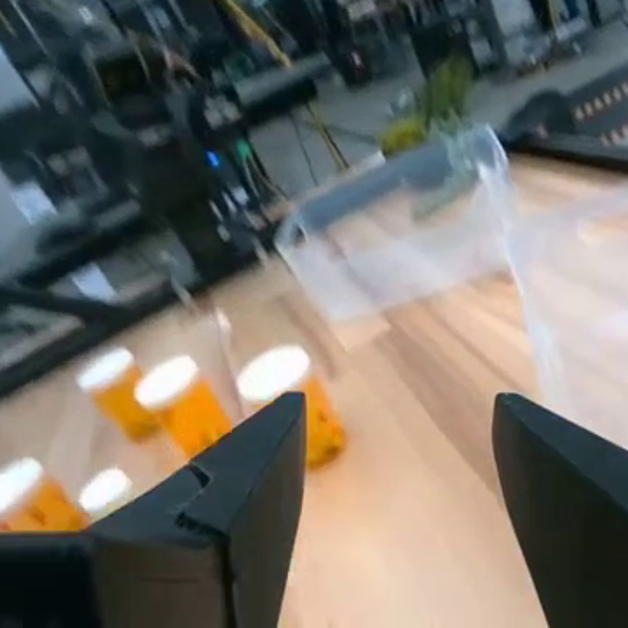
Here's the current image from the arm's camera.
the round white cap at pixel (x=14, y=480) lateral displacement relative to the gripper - left by 23 centimeters
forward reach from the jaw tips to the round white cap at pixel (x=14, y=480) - 20 centimeters
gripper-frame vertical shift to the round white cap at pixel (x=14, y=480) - down by 16 centimeters
